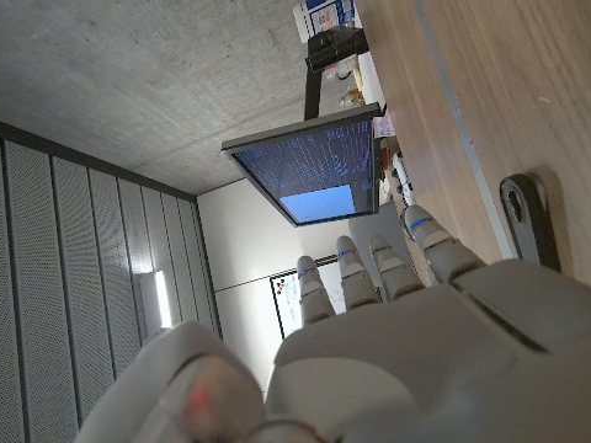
<question>What's the distance to the surface at 431,182 from the camera position (meters)?</question>
<answer>0.4 m</answer>
<question>What's the distance to the surface at 118,284 from the camera position (meters)?</question>
<answer>1.6 m</answer>
<question>What's the distance to the monitor at 318,172 from the camera position (meters)?</question>
<answer>0.8 m</answer>
<question>What's the distance to the surface at 249,255 from the camera position (meters)?</question>
<answer>2.4 m</answer>
<question>What's the distance to the surface at 107,54 from the camera position (meters)?</question>
<answer>1.1 m</answer>
<question>What's the distance to the surface at 52,170 from the camera position (meters)?</question>
<answer>1.4 m</answer>
